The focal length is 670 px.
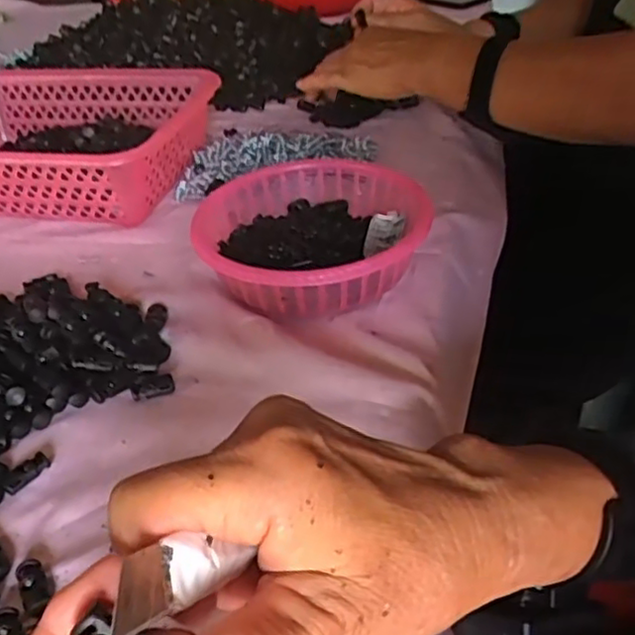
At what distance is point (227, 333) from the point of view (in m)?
0.448

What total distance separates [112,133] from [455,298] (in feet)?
1.224

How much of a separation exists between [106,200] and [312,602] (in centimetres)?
46.5

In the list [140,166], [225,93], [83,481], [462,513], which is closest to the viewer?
[462,513]

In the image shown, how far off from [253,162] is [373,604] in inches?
19.97

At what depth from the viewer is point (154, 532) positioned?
170mm

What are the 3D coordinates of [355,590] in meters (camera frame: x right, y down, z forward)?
(0.010, 0.074, 0.178)

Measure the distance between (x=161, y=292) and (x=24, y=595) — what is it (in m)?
0.244

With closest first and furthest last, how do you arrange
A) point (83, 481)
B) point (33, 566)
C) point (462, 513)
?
point (462, 513)
point (33, 566)
point (83, 481)

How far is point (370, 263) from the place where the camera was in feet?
1.416

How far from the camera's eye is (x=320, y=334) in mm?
447

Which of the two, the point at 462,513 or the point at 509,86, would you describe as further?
the point at 509,86

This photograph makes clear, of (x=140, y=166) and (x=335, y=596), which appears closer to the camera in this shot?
(x=335, y=596)

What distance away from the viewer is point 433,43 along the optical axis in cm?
64.9

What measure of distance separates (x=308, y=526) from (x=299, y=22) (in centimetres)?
79.9

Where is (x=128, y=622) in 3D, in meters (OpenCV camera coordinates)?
(-0.045, 0.072, 0.151)

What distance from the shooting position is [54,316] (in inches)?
17.61

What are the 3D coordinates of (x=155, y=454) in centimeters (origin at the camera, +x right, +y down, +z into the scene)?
(-9.5, 8.0, 38.1)

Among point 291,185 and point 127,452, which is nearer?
point 127,452

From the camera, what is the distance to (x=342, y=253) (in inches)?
19.78

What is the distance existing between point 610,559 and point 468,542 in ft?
0.233

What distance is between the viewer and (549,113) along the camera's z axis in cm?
55.9

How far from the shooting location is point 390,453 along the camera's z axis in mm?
216
